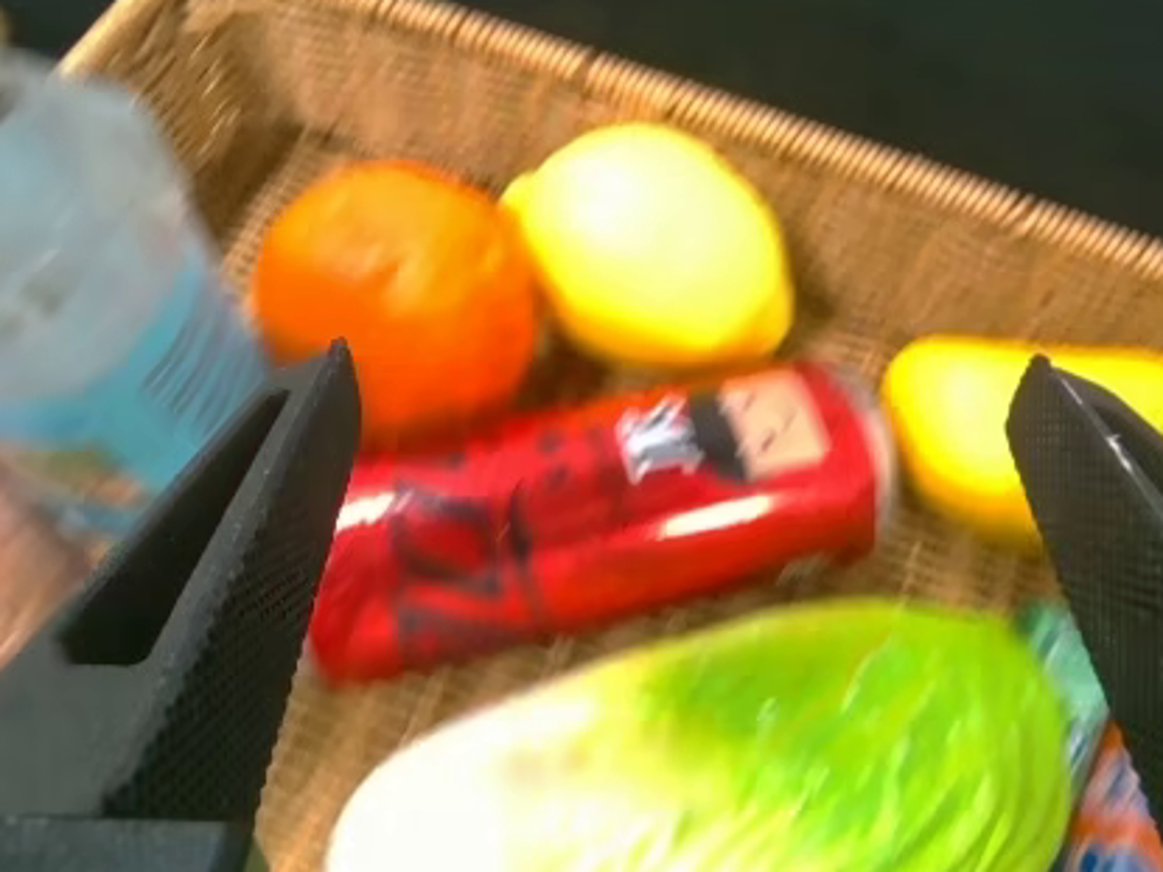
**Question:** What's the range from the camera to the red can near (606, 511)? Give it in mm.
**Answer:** ~220mm

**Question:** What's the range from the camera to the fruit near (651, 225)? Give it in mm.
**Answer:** ~244mm

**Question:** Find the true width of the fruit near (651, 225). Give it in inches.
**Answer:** ~2.6in

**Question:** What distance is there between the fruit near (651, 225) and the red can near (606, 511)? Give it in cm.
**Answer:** ~7.9cm

